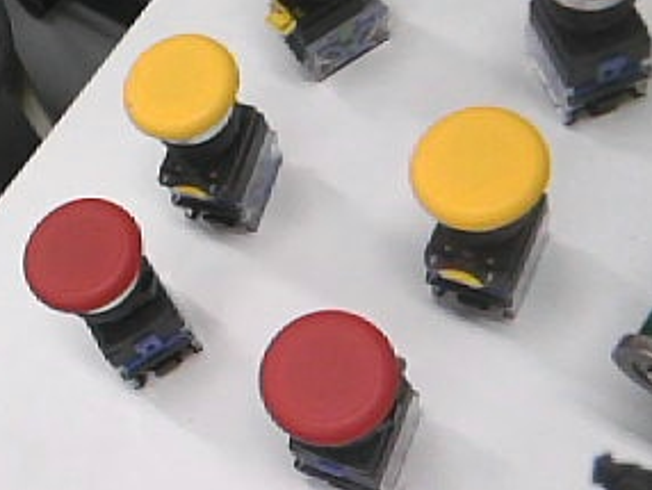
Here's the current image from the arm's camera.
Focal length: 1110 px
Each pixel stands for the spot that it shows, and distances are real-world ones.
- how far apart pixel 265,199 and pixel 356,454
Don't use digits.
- twelve centimetres
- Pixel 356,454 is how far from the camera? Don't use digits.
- thirty-three centimetres
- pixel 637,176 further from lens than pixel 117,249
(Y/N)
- Y
